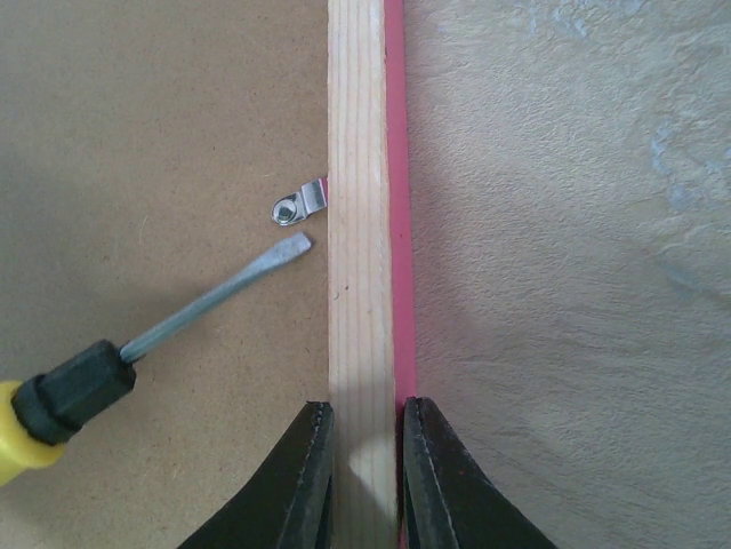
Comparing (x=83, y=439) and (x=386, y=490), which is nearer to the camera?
(x=386, y=490)

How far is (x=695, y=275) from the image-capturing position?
0.09 metres

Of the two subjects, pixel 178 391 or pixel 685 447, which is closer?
pixel 685 447

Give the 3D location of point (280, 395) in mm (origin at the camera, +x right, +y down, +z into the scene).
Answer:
(-22, 31, 113)

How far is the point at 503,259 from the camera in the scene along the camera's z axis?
103 mm

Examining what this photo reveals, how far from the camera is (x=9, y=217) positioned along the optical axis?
0.16m

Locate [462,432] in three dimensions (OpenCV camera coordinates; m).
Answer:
(0.022, 0.036, 0.100)

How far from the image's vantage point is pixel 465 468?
2.49 inches

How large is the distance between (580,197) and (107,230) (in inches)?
5.38

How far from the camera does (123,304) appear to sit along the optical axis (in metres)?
0.14

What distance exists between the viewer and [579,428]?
93 mm

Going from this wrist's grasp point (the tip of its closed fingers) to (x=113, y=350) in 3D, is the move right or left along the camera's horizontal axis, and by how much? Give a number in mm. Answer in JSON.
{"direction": "left", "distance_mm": 55}

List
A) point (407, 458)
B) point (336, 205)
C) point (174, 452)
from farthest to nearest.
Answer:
point (174, 452)
point (336, 205)
point (407, 458)

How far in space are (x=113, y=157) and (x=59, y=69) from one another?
4.9cm

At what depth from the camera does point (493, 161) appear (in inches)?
4.24

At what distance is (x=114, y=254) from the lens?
13.9 cm

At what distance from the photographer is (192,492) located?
11.9 cm

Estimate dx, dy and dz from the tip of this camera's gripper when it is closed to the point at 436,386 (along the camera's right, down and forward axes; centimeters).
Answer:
(1.6, -0.7, 0.8)

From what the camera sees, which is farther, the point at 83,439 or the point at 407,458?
the point at 83,439

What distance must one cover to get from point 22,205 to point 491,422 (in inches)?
6.75

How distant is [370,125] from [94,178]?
103 millimetres

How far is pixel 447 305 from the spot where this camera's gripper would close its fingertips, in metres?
0.03

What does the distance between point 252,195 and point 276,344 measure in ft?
0.14

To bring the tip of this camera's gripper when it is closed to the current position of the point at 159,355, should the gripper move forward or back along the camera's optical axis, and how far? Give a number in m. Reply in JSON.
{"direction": "forward", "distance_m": 0.033}

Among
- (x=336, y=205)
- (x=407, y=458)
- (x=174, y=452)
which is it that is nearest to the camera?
(x=407, y=458)

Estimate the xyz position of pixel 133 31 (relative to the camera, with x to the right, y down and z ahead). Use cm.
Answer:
(-8.1, -8.4, 15.4)

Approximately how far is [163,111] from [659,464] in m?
0.16
